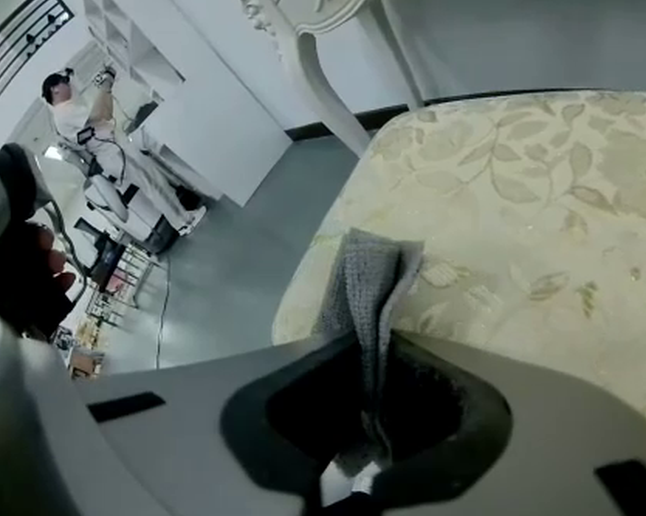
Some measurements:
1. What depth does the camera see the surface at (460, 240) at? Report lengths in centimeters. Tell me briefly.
Somewhere near 10.1 centimetres.
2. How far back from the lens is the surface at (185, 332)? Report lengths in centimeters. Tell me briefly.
That's 135.2 centimetres.
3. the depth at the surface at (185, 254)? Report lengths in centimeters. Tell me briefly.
It's 186.7 centimetres away.
